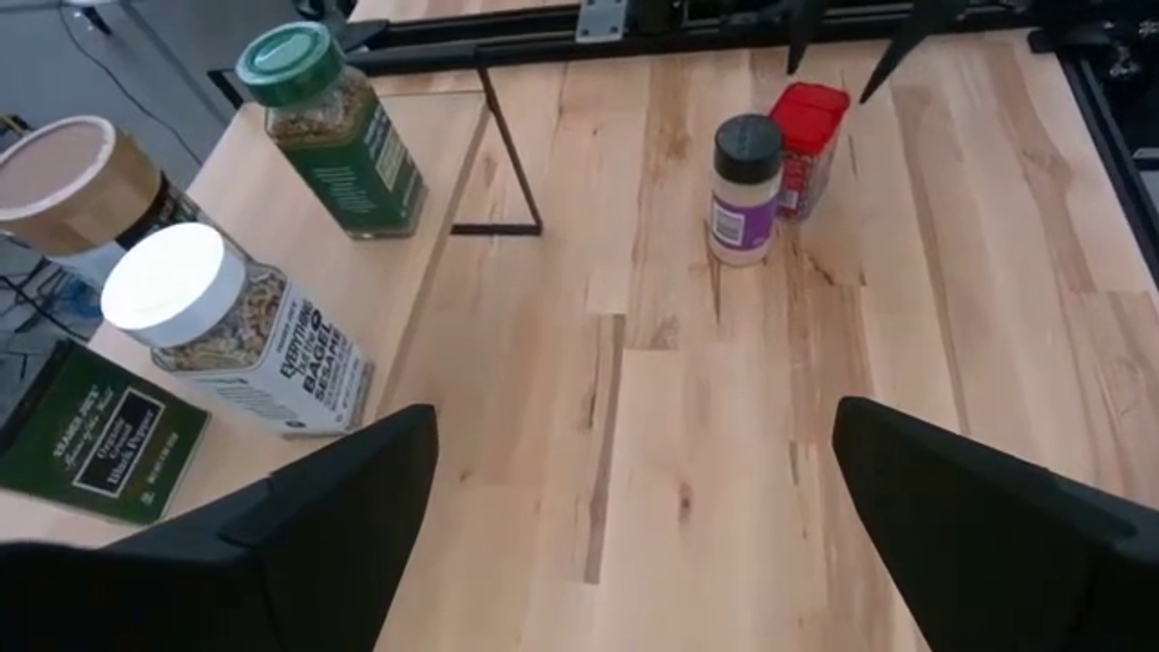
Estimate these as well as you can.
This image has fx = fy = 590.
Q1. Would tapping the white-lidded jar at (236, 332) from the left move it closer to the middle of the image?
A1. yes

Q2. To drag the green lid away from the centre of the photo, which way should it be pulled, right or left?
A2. left

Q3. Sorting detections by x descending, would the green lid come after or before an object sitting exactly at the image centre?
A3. after

